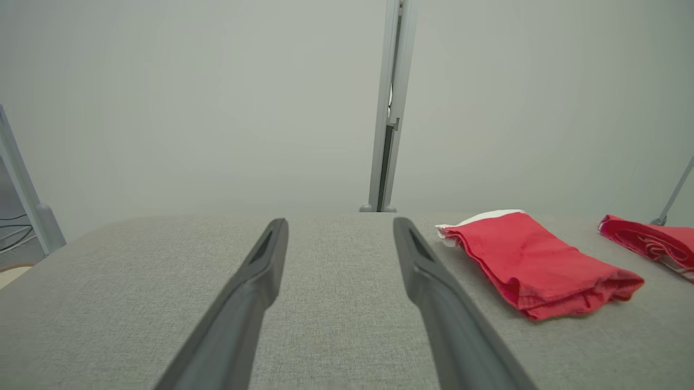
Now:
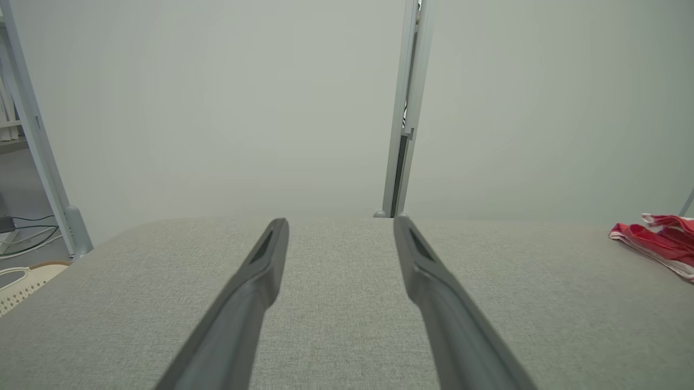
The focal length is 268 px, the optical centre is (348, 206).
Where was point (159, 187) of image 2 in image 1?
[133, 182]
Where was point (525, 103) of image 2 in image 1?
[513, 91]
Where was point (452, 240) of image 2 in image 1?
[436, 236]
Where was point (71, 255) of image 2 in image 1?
[46, 255]
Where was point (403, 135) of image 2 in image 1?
[389, 125]
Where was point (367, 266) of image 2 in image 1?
[344, 266]
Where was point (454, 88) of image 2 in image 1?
[440, 75]
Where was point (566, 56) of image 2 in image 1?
[556, 42]
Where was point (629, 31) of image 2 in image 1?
[620, 15]
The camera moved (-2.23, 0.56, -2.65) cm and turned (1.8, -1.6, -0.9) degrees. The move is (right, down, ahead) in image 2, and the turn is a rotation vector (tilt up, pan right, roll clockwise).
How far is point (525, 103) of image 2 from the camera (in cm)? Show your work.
Match in image 1: (513, 91)
Lens distortion: small
With the camera's turn undone = (513, 91) rotated by (-1.8, 1.6, 0.9) degrees = (523, 102)
Shift in x = 523 - 525 = -2 px, too small to triangulate
Estimated depth ≈ 75.0 cm
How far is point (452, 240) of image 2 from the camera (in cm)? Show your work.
Match in image 1: (436, 236)
Lens distortion: small
With the camera's turn undone = (436, 236) rotated by (-1.8, 1.6, 0.9) degrees = (444, 246)
Shift in x = 444 - 452 = -8 px, too small to triangulate
Estimated depth ≈ 43.6 cm
